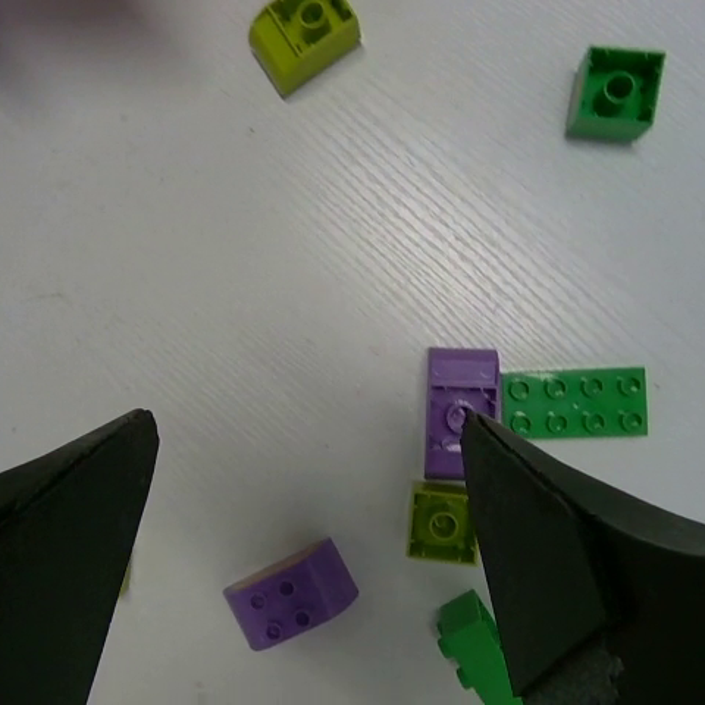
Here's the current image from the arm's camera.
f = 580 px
If a robot misplaced the purple plastic brick at pixel (294, 595) onto the small green square brick at pixel (614, 102)'s location, which direction in the image fixes it, left or right? left
Which direction, left or right from the camera's perspective, does the small green square brick at pixel (614, 102) travel if someone pushes it directly toward the purple plastic brick at pixel (294, 595)? left
Suppose the curved green lego at pixel (300, 37) and the dark green studded plastic brick at pixel (561, 403) swapped spots. In the image, which side of the curved green lego at pixel (300, 37) would the dark green studded plastic brick at pixel (561, 403) then be on: right or left? left
